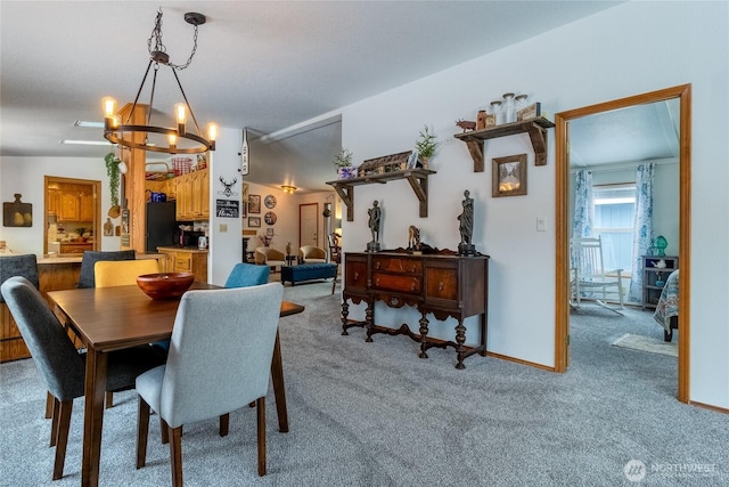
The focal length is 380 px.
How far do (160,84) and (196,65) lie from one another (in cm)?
69

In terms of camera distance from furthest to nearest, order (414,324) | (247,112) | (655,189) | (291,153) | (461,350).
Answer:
1. (291,153)
2. (655,189)
3. (247,112)
4. (414,324)
5. (461,350)

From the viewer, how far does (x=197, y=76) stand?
3646 mm

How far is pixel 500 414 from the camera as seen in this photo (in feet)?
7.18

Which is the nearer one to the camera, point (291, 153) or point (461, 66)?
point (461, 66)

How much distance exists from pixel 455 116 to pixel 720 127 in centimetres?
184

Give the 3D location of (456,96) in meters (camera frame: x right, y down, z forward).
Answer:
(0.84, -1.34, 3.49)

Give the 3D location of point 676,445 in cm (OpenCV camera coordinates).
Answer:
(152, 99, 187)

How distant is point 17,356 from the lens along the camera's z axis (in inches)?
123

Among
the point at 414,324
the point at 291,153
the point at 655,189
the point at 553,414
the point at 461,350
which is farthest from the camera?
the point at 291,153

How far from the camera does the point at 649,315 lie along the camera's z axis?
503 cm

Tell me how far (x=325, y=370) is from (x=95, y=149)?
20.6ft

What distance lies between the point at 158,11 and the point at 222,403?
2.57 meters

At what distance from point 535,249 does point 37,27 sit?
4.03m

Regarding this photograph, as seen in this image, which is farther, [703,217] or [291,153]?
[291,153]

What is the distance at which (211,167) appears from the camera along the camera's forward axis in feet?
17.4

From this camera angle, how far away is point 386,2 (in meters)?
2.51

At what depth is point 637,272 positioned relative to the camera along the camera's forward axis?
564 centimetres

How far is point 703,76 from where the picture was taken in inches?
89.9

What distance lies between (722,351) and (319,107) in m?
4.17

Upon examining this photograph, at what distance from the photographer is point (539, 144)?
289 cm

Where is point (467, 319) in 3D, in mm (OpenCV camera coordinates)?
(924, 684, 3434)

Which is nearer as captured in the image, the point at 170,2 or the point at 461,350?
the point at 170,2
